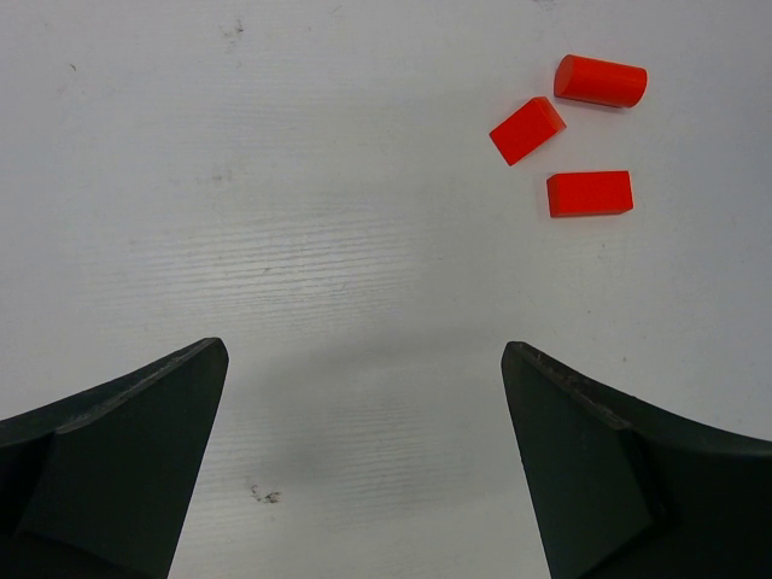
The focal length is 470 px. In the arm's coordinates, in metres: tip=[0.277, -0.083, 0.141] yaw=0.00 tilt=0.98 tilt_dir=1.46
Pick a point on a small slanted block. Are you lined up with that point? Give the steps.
Small slanted block: at (527, 129)
Spot straight below the gripper: (337, 346)
Error right in the image ≈ 0.111 m
Error up in the image ≈ 0.129 m
Image right, in the arm's axes = (cos(yaw), sin(yaw)) = (cos(0.00), sin(0.00)) = (1.000, 0.000)
Image up, in the arm's axes = (-sin(yaw), cos(yaw)) = (0.000, 1.000)
Move = error right · image right + error up · image up = 0.111 · (1.000, 0.000) + 0.129 · (0.000, 1.000) = (0.111, 0.129) m
Goal = tip + move = (0.277, -0.083) + (0.111, 0.129) = (0.388, 0.046) m
Distance to move = √(0.111² + 0.129²) = 0.170 m
Lined up (within 0.02 m)? 0.170 ≥ 0.02, so no
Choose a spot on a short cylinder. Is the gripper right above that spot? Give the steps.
Short cylinder: at (600, 81)
Spot straight below the gripper: (337, 346)
Error right in the image ≈ 0.156 m
Error up in the image ≈ 0.160 m
Image right, in the arm's axes = (cos(yaw), sin(yaw)) = (cos(0.00), sin(0.00)) = (1.000, 0.000)
Image up, in the arm's axes = (-sin(yaw), cos(yaw)) = (0.000, 1.000)
Move = error right · image right + error up · image up = 0.156 · (1.000, 0.000) + 0.160 · (0.000, 1.000) = (0.156, 0.160) m
Goal = tip + move = (0.277, -0.083) + (0.156, 0.160) = (0.433, 0.077) m
Distance to move = √(0.156² + 0.160²) = 0.223 m
Lined up (within 0.02 m)? 0.223 ≥ 0.02, so no
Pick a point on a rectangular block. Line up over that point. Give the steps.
Rectangular block: at (589, 193)
Spot straight below the gripper: (337, 346)
Error right in the image ≈ 0.153 m
Error up in the image ≈ 0.093 m
Image right, in the arm's axes = (cos(yaw), sin(yaw)) = (cos(0.00), sin(0.00)) = (1.000, 0.000)
Image up, in the arm's axes = (-sin(yaw), cos(yaw)) = (0.000, 1.000)
Move = error right · image right + error up · image up = 0.153 · (1.000, 0.000) + 0.093 · (0.000, 1.000) = (0.153, 0.093) m
Goal = tip + move = (0.277, -0.083) + (0.153, 0.093) = (0.430, 0.010) m
Distance to move = √(0.153² + 0.093²) = 0.179 m
Already lined up (within 0.02 m)? 0.179 ≥ 0.02, so no
